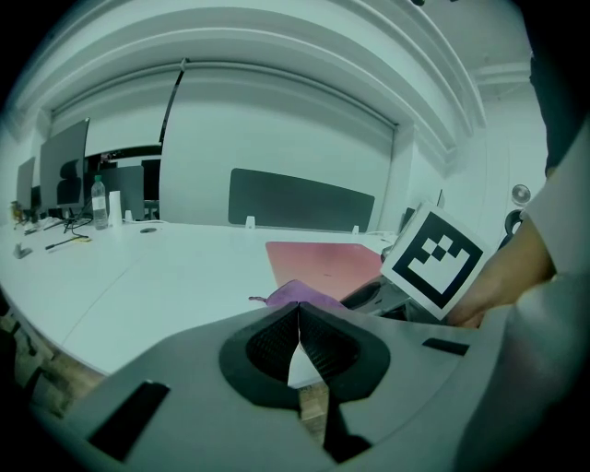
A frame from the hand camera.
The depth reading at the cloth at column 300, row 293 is 8.1 inches.
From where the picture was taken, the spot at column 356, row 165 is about 37.3 inches away.
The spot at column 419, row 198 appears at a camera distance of 40.2 inches.
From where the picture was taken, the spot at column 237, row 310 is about 7.4 inches away.
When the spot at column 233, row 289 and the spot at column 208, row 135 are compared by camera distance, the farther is the spot at column 208, row 135.
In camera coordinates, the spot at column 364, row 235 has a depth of 31.9 inches.
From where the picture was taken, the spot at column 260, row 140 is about 28.1 inches away.
